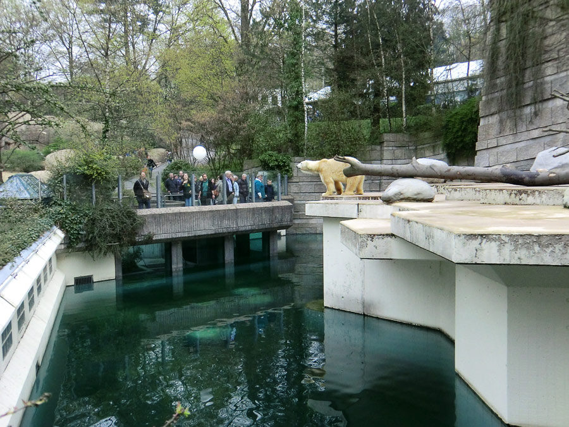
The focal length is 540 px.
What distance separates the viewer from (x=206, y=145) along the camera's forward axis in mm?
26922

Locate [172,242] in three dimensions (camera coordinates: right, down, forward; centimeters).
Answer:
(-335, 87, 1609)

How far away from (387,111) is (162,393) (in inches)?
867

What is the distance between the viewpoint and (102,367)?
25.5 feet

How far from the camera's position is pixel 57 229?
12570mm

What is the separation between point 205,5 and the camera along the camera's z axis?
2844 cm

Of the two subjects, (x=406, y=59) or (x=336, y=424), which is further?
(x=406, y=59)

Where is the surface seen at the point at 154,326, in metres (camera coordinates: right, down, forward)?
(-2.46, 2.13, 10.22)

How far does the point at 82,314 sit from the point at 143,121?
12947mm

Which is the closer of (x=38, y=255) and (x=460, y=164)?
(x=38, y=255)

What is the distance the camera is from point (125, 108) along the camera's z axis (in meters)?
20.3

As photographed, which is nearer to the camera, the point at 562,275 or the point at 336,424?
the point at 562,275

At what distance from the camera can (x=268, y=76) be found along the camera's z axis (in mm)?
27297

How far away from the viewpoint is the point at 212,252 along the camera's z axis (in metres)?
18.3

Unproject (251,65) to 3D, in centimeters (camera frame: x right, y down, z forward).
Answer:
(-167, -744, 2709)

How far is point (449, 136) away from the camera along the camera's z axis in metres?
22.4

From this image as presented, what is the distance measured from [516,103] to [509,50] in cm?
157

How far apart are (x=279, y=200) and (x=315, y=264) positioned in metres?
4.21

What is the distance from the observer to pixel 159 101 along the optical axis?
27297 millimetres

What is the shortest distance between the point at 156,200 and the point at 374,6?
55.2ft

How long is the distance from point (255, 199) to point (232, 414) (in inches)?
532

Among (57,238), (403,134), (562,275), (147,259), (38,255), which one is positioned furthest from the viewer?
(403,134)

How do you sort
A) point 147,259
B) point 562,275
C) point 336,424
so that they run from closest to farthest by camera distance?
point 562,275
point 336,424
point 147,259
